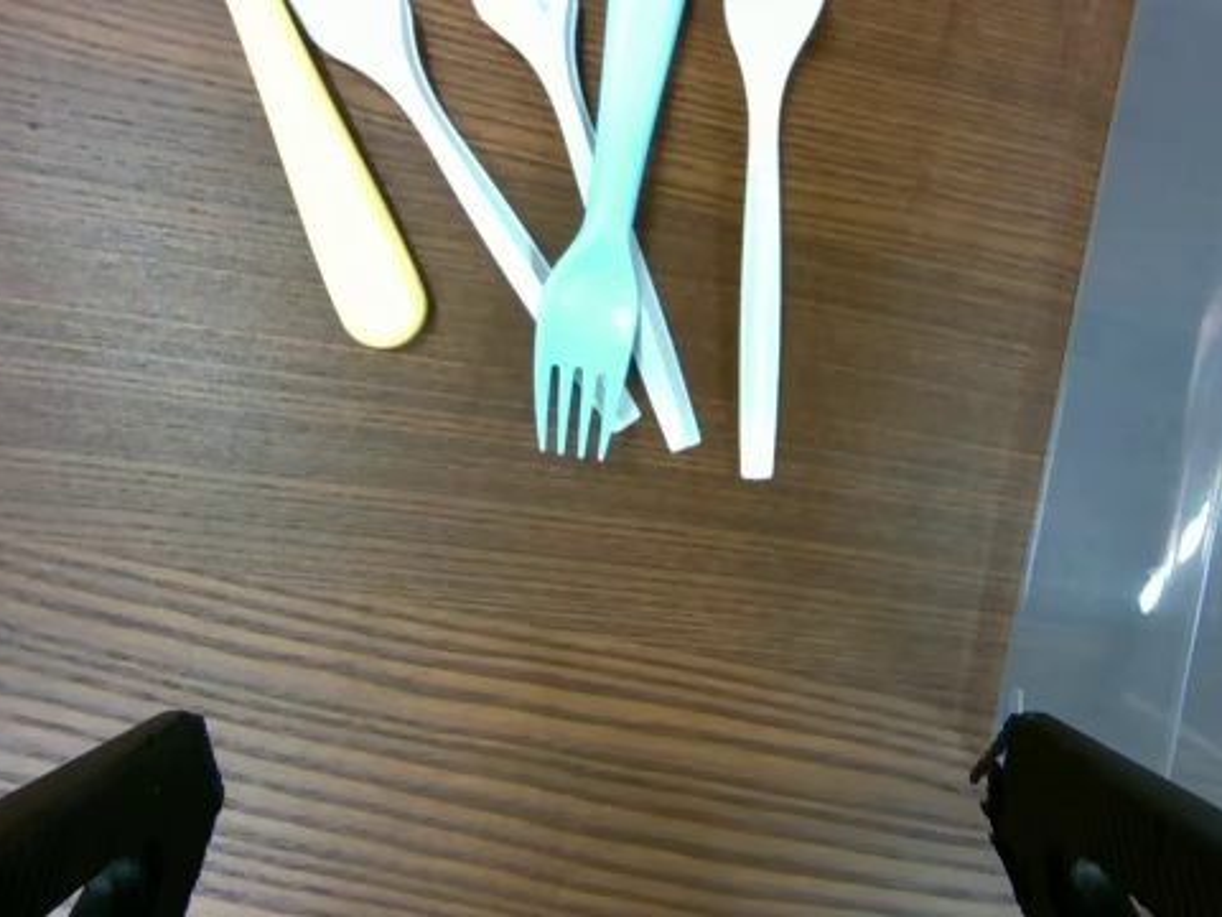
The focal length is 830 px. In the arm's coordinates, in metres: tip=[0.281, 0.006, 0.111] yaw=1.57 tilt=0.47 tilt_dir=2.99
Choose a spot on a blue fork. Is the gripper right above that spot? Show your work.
Blue fork: pixel (591, 291)
Where the gripper would land: (571, 590)
Offset right in the image ≈ 0.004 m
Offset up in the image ≈ 0.076 m
Image right, in the arm's axes = (cos(yaw), sin(yaw)) = (cos(1.57), sin(1.57)) = (0.001, 1.000)
Image up, in the arm's axes = (-sin(yaw), cos(yaw)) = (-1.000, 0.001)
Move = offset right · image right + offset up · image up = 0.004 · (0.001, 1.000) + 0.076 · (-1.000, 0.001) = (-0.076, 0.004) m
New position = tip + move = (0.281, 0.006) + (-0.076, 0.004) = (0.205, 0.010) m
Length of the move = √((-0.076)² + 0.004²) = 0.076 m
Lined up (within 0.02 m)? 0.076 ≥ 0.02, so no
